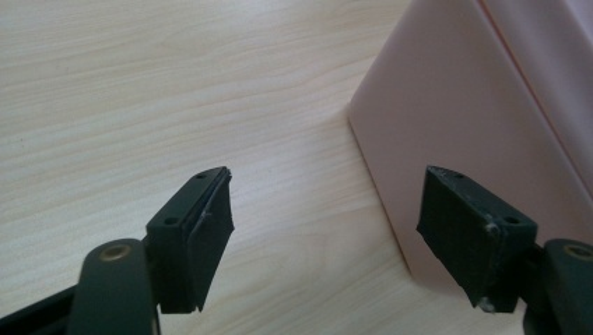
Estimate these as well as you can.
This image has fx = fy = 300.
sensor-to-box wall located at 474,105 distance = 0.128 m
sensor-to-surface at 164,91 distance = 0.206 m
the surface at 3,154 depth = 0.177 m
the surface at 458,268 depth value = 0.082 m
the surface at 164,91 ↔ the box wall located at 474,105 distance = 0.185 m
